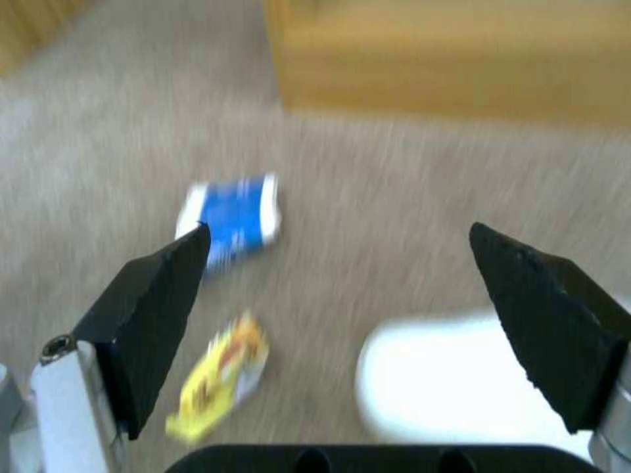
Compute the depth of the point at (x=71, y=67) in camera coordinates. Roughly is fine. 682 millimeters
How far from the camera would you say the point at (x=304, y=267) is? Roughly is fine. 379 millimeters
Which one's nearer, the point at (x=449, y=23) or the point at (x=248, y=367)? The point at (x=248, y=367)
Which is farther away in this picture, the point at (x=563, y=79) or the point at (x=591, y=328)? The point at (x=563, y=79)
